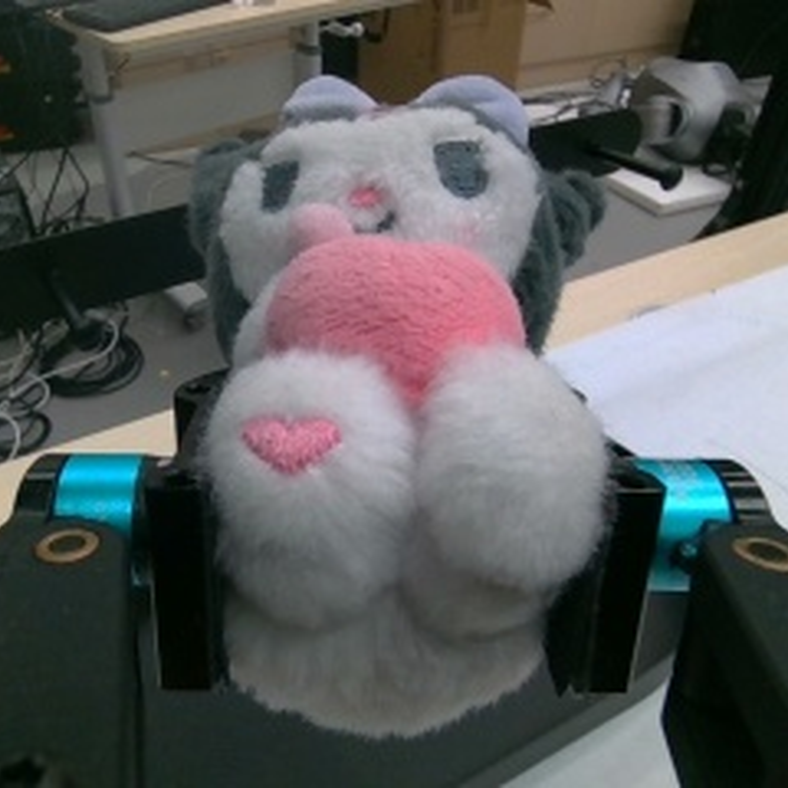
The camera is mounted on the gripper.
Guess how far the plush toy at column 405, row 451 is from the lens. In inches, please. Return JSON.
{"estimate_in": 2.8}

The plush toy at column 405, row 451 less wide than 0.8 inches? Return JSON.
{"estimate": false}

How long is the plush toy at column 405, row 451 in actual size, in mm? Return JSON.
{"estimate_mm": 76}

